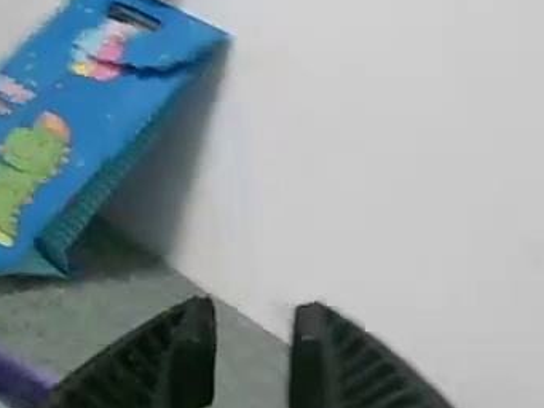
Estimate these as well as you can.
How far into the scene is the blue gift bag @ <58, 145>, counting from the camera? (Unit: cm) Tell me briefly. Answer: The depth is 61.3 cm.
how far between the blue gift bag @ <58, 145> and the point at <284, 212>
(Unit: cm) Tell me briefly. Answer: ~20.4 cm
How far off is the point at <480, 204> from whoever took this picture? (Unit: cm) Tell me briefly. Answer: Somewhere near 47.5 cm.
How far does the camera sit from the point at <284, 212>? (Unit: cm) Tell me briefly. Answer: I'd say 57.6 cm.
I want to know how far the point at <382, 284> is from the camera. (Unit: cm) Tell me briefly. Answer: Somewhere near 52.1 cm.
